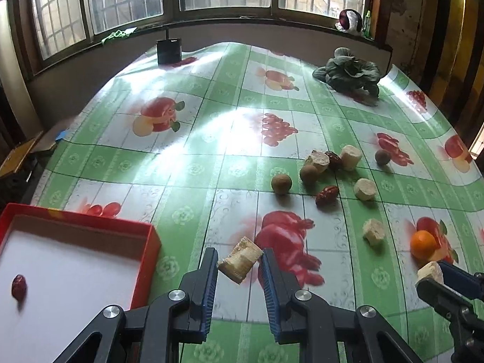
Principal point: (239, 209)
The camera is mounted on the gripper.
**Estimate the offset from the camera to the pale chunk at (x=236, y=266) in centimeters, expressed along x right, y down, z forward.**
(-0.1, 3.3, 11.0)

